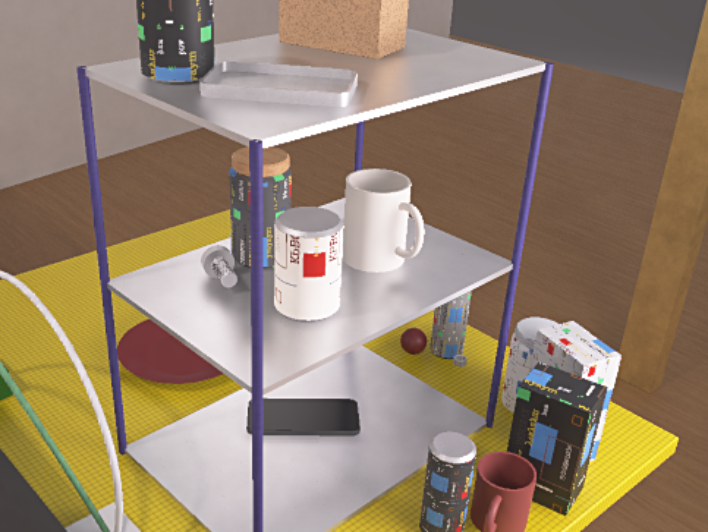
Which of the tray at pixel x=280, y=79 and pixel x=370, y=188 is the camera farther from?
pixel x=370, y=188
Are the camera and the mug at pixel x=378, y=220 separated by more than 500 mm? True or false?
true
What distance separates the box at pixel x=556, y=431 from the camera? No need to be exact.
approximately 1006 mm
What's the z-distance of pixel x=299, y=402 from the camera? No need to be exact.
approximately 1194 mm
